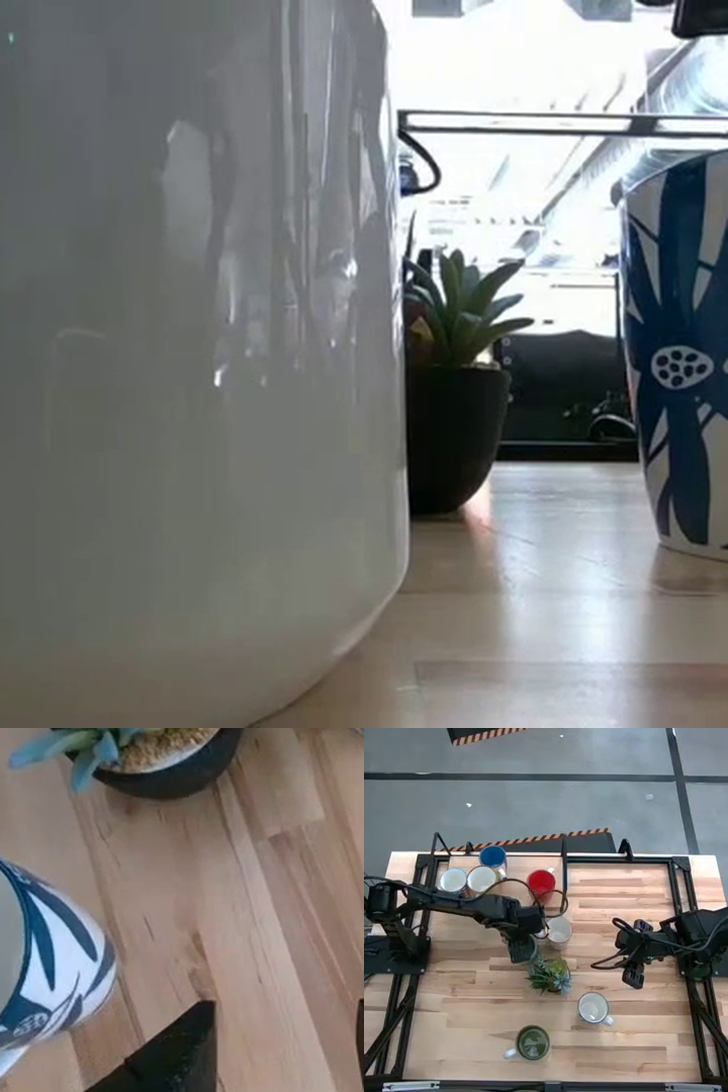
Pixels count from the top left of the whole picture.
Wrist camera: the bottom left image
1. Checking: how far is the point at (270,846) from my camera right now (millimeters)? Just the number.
275
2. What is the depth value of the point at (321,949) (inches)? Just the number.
10.1
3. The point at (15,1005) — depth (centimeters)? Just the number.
18.0
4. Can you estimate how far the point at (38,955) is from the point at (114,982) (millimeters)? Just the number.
98
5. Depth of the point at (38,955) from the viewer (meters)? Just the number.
0.185
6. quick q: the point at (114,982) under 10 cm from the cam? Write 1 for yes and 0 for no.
0
